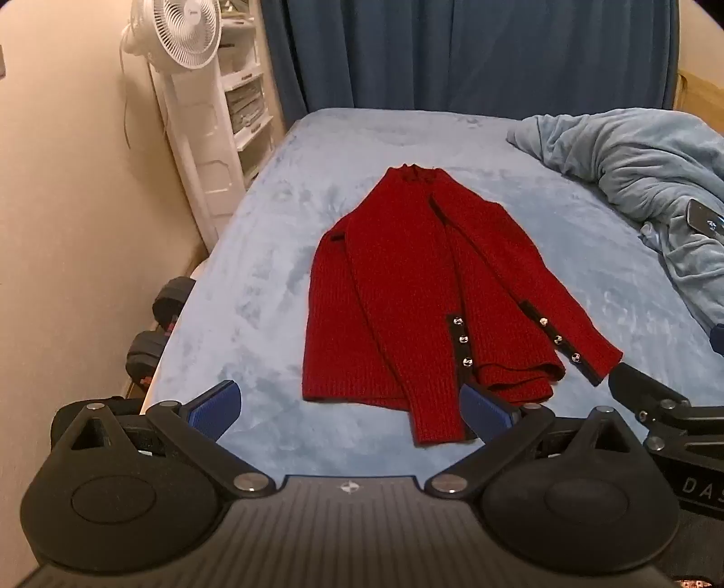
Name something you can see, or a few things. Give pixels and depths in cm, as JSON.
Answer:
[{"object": "small red knit sweater", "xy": [407, 290], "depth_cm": 48.9}, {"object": "blue bed", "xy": [254, 290], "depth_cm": 54.4}]

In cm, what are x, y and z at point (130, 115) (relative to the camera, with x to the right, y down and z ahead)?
(-69.7, -58.9, 76.8)

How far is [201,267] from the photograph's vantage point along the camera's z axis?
127.2 centimetres

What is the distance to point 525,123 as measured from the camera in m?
0.994

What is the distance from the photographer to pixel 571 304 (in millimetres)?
475

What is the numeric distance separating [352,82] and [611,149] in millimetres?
1103

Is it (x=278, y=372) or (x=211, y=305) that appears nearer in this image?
(x=278, y=372)

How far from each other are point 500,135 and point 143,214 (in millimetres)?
1342

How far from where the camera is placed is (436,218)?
0.624 metres

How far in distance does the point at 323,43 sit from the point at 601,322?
1.429 m

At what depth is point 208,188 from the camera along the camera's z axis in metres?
1.158

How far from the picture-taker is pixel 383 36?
3.622 feet

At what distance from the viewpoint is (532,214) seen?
2.306 ft

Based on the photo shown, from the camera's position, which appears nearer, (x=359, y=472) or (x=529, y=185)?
(x=359, y=472)

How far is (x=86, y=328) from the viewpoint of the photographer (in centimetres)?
69.1

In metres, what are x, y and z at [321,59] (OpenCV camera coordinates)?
(-0.130, -1.056, 1.183)

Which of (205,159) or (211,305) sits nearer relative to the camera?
(211,305)

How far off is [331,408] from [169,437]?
1.078ft
